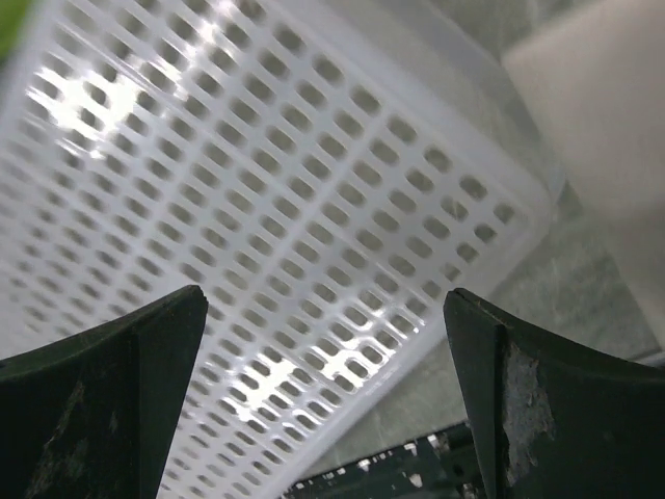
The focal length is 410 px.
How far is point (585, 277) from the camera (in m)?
0.251
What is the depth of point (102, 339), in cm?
8.9
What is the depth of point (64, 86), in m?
0.249
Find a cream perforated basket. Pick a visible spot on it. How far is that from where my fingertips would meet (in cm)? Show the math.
Where the fingertips would meet: at (331, 292), depth ≈ 14.9 cm
Cream perforated basket: at (243, 150), depth ≈ 25.0 cm
Forward = object depth − fingertip depth = 25.0 − 14.9 = 10.1 cm
Right of the fingertips ≈ -5.6 cm
Down from the fingertips ≈ -7.6 cm
Straight-line distance = √(forward² + right² + down²) = √(10.1² + (-5.6)² + (-7.6)²) = 13.8 cm
